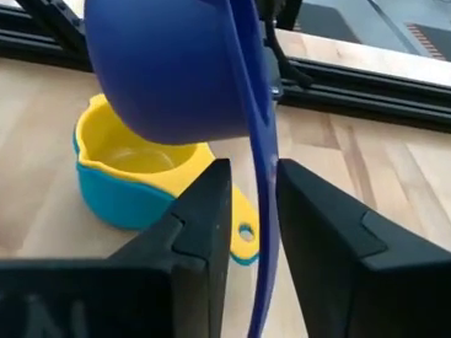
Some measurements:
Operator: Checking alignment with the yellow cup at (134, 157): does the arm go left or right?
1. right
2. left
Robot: 2.
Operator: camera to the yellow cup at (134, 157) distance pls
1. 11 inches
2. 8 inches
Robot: 1.
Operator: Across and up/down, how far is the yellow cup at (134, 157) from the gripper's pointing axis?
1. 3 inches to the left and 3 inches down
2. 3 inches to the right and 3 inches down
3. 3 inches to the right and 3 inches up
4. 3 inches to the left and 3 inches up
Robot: 1.
